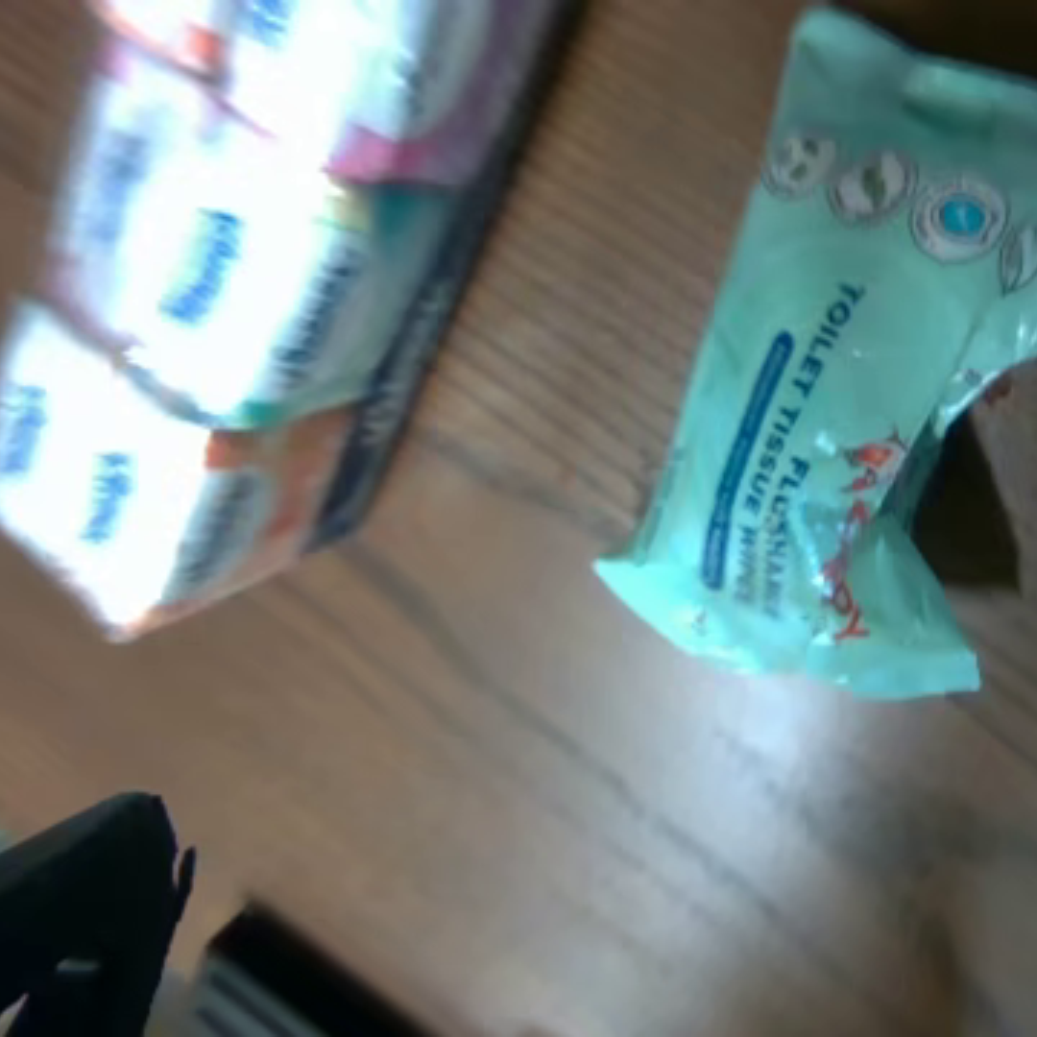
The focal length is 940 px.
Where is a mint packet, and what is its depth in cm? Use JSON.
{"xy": [977, 214], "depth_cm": 14.5}
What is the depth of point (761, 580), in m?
0.166
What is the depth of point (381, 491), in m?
0.254
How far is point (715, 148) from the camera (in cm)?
19.8
